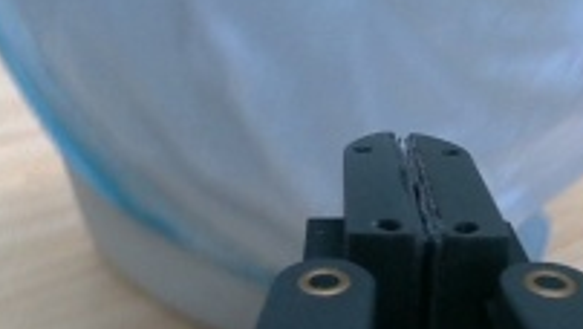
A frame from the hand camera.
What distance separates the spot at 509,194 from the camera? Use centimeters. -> 16.4 cm
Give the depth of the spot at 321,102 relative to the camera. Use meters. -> 0.149 m
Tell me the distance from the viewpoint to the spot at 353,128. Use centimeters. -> 15.0 cm
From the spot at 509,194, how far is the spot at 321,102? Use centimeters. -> 5.8 cm
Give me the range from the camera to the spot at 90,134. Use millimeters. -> 187 mm
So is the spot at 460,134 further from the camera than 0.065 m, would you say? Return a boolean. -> True
